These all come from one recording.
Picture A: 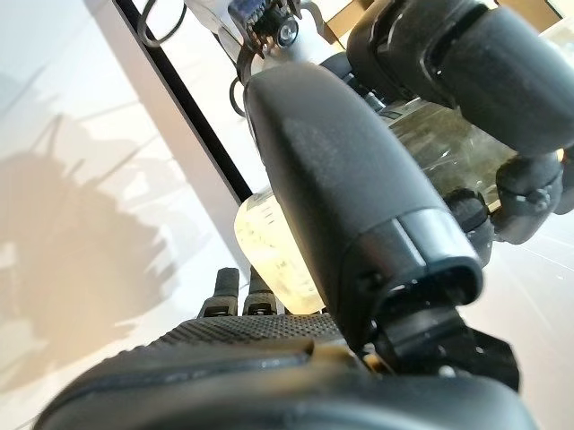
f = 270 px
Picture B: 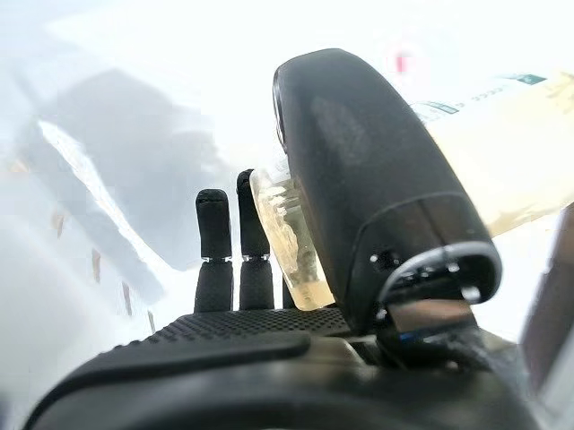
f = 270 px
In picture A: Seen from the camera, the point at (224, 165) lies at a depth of 32.1 centimetres.
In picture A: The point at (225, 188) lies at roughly 32.5 centimetres from the camera.
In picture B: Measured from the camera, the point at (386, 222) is 5.0 centimetres away.
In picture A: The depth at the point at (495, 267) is 27.7 centimetres.
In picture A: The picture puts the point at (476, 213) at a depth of 13.1 centimetres.
